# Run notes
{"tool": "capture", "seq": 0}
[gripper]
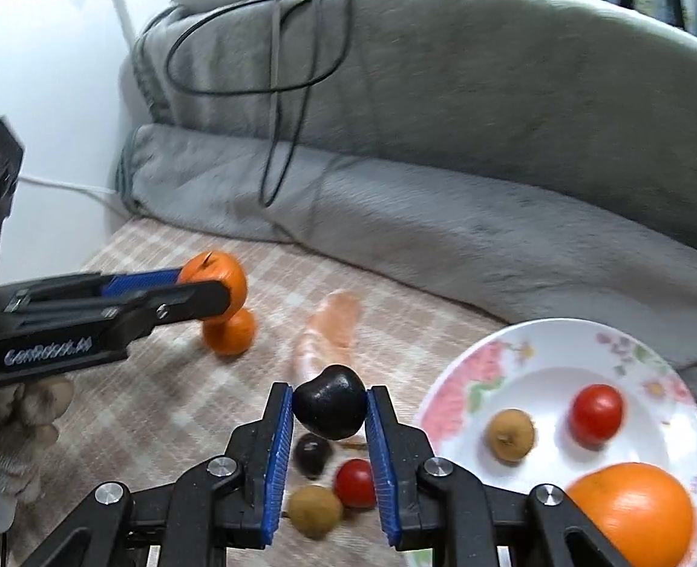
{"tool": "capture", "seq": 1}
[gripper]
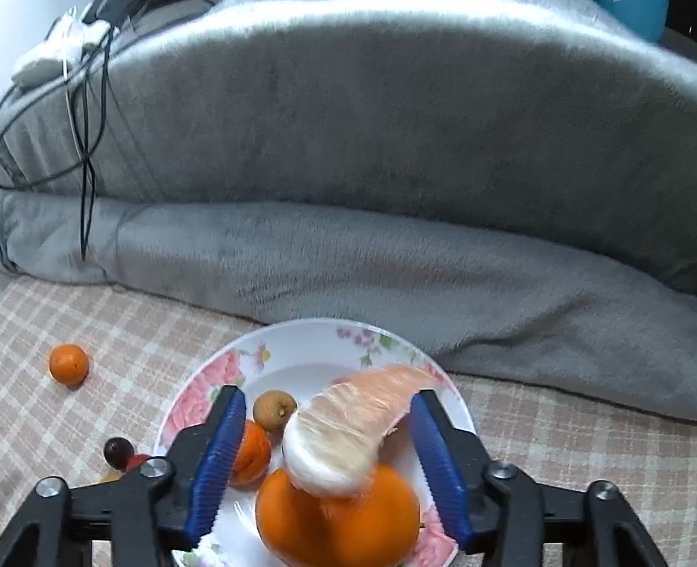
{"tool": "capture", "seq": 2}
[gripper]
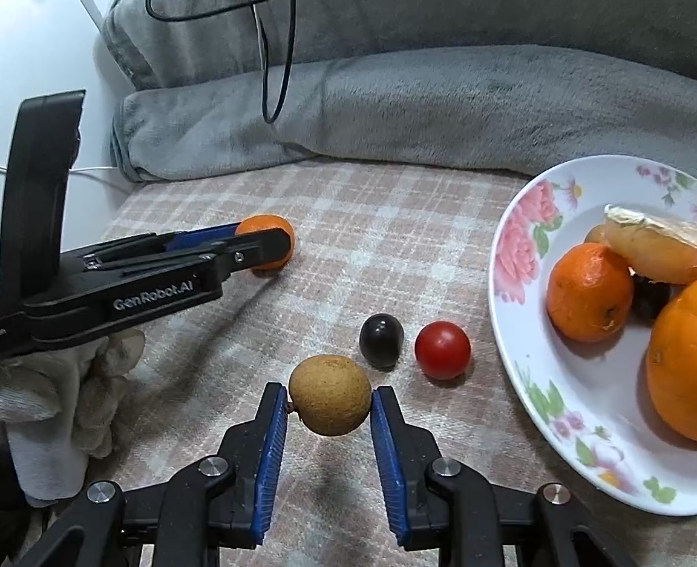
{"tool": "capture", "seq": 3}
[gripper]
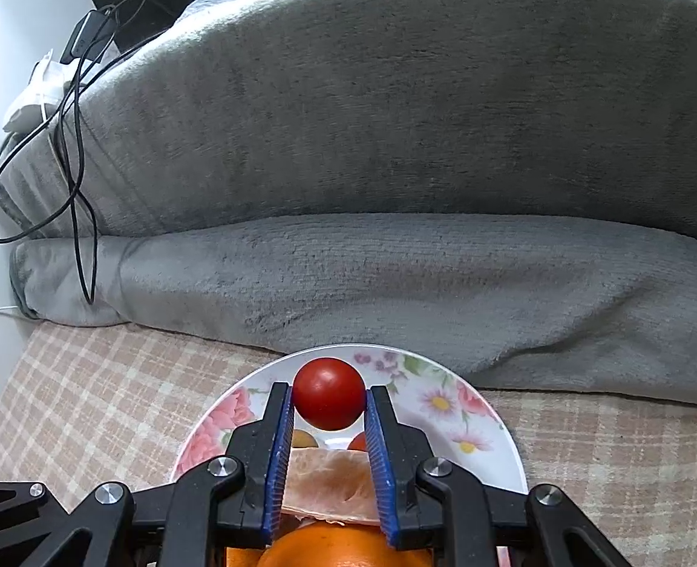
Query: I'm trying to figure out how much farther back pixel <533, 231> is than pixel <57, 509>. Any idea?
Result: 2.6 inches
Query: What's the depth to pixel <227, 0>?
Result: 7.1 inches
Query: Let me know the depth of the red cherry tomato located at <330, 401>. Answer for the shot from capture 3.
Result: 4.3 inches
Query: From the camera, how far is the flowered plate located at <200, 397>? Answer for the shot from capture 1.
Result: 8.1 inches
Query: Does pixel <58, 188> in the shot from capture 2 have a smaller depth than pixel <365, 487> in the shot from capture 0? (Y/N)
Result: Y
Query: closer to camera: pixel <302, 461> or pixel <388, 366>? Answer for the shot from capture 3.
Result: Pixel <302, 461>
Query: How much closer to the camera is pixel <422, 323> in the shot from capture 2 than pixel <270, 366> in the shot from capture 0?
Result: 2.1 inches
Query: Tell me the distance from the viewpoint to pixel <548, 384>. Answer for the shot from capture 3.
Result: 6.7 inches
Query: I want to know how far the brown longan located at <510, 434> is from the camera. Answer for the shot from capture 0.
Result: 6.1 inches
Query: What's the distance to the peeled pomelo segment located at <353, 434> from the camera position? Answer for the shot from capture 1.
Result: 4.6 inches
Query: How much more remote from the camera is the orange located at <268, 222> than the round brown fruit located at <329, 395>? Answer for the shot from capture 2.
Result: 4.2 inches
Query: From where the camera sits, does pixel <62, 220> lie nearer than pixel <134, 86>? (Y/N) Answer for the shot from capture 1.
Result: N
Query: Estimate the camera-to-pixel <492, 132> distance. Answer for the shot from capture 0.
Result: 8.2 inches
